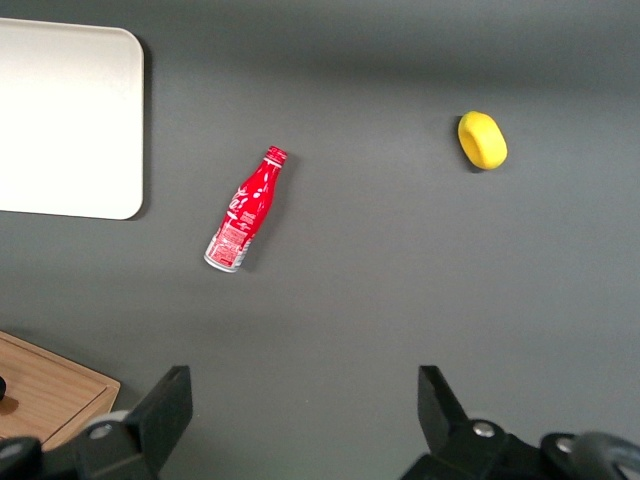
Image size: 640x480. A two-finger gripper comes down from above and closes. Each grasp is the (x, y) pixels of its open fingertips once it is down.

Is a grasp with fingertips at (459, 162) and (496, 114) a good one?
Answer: Yes

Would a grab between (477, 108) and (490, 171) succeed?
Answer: Yes

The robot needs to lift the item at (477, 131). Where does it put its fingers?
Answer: [[457, 153], [500, 125]]

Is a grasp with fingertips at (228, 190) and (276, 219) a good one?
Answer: Yes

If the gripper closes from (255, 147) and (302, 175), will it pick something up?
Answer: No

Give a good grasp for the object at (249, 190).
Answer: [[228, 196], [272, 219]]

